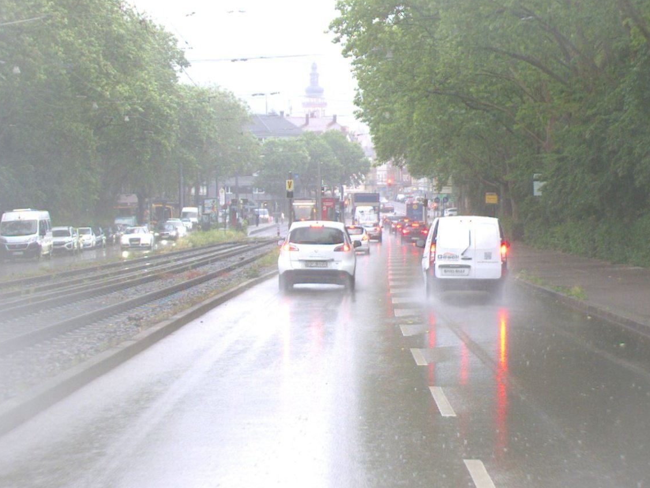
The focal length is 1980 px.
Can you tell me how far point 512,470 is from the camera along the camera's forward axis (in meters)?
12.1

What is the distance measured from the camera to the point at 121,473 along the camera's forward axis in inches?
474

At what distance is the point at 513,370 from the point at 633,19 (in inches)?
791

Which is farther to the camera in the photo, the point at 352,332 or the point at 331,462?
the point at 352,332

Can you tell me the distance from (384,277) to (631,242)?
2502cm

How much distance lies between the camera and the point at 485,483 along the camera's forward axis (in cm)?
1155

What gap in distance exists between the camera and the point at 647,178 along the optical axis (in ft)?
216

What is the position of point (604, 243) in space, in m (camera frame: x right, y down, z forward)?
(11.11, -0.03, 78.17)

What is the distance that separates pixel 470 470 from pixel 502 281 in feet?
96.2

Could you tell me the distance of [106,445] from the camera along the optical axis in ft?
44.1

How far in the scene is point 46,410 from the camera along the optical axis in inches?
621

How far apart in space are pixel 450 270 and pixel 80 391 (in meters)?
24.1

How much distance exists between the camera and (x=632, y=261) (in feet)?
201

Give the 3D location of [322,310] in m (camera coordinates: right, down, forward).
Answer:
(-0.06, 1.51, 45.29)

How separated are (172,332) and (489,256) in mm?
16309

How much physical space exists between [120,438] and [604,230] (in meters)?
65.2

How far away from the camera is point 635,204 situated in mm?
66115

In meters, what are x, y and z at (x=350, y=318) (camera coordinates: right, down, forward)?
(0.60, 1.71, 45.47)

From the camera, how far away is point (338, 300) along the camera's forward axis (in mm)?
45359
